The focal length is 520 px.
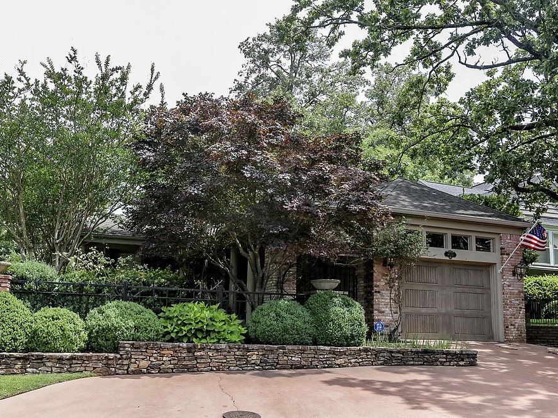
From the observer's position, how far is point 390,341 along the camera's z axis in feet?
40.9

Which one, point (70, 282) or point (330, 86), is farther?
point (330, 86)

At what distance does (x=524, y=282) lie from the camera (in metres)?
16.9

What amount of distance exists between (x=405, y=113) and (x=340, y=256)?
632 cm

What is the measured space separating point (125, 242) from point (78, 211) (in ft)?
10.1

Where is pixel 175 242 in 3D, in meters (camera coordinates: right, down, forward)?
(-2.17, 0.70, 10.90)

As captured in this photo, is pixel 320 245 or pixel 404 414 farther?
pixel 320 245

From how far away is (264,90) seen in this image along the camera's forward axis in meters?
33.3

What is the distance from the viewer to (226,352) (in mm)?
9258

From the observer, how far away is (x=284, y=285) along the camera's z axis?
42.2 ft

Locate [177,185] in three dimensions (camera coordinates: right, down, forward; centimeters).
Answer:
(-214, -49, 1097)

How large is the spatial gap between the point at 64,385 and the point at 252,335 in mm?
3504

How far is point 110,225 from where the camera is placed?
54.4 feet

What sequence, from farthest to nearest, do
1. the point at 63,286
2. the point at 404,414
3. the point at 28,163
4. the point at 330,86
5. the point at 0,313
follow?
the point at 330,86 → the point at 28,163 → the point at 63,286 → the point at 0,313 → the point at 404,414

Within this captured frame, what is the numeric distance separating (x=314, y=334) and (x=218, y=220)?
2994mm

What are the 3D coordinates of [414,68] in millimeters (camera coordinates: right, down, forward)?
(4288, -4451, 16675)

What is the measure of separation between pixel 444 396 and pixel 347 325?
2.83m

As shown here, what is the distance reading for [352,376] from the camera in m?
8.90

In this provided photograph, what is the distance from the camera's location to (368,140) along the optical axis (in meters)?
25.2

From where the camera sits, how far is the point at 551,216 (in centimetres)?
2220

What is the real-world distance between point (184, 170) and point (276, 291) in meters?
4.21

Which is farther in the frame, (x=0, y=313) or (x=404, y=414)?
(x=0, y=313)

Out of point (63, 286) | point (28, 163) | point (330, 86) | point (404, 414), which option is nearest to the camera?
point (404, 414)
